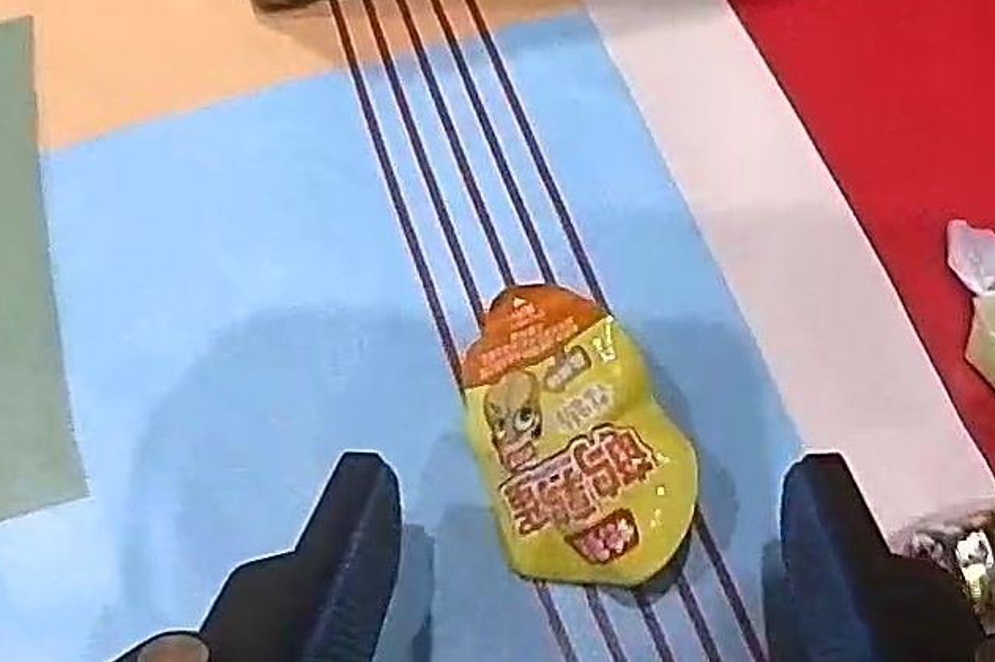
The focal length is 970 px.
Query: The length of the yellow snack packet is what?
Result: approx. 4.6 cm
